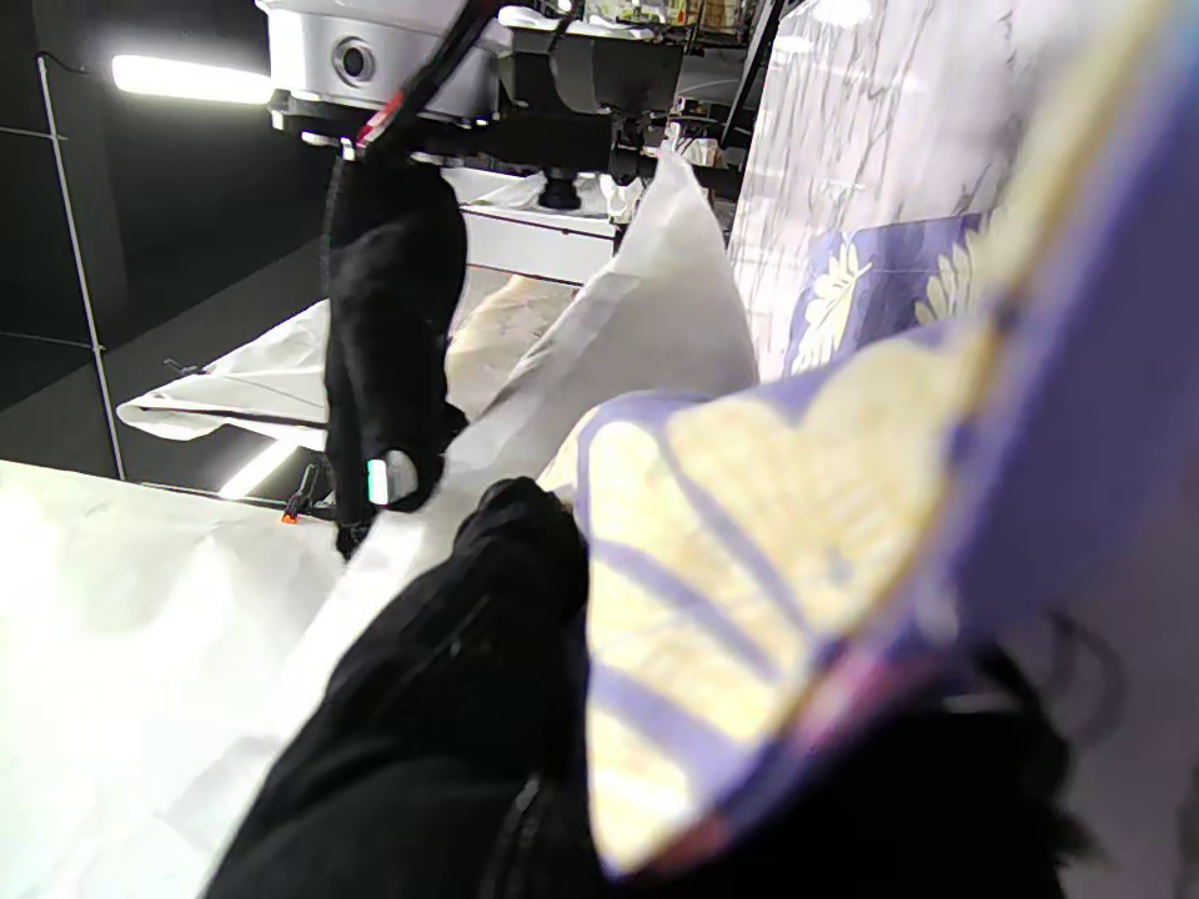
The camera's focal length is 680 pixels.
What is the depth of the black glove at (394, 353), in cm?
23.5
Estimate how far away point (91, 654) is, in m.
0.812
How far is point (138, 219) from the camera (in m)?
3.193
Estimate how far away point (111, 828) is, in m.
0.684
